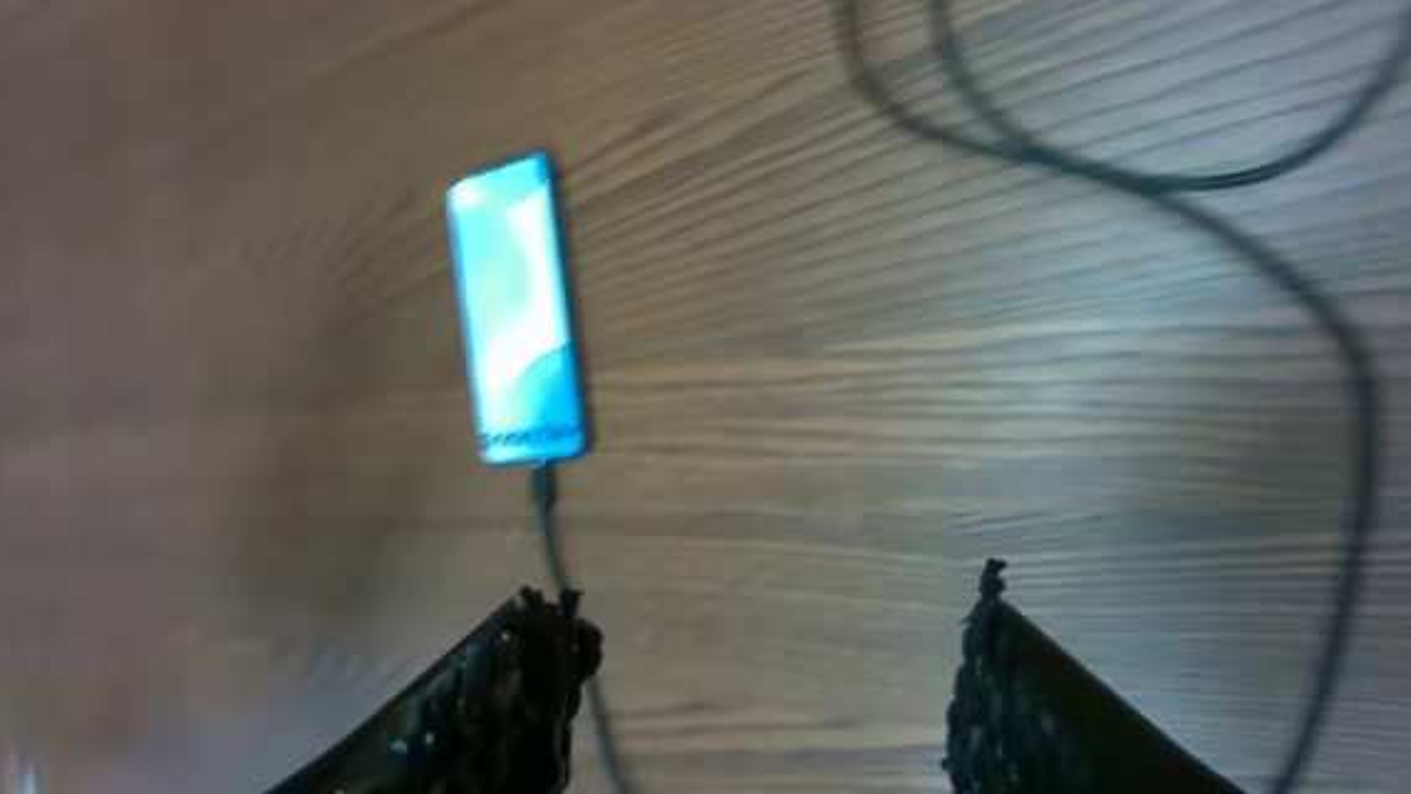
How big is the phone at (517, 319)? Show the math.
Real size ≈ 15.6 cm
Opposite edges: (498, 168), (535, 461)
Size in the image = √((535 − 498)² + (461 − 168)²) = 295 px
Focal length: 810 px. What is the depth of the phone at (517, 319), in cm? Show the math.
Distance from the camera = focal length × real size ÷ size in the image = 810 × 15.6 ÷ 295 = 42.8 cm
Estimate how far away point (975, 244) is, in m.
0.32
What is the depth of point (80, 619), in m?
0.71
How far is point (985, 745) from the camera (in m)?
0.09
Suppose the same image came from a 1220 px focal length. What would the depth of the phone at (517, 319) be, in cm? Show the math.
Distance from the camera = focal length × real size ÷ size in the image = 1220 × 15.6 ÷ 295 = 64.5 cm
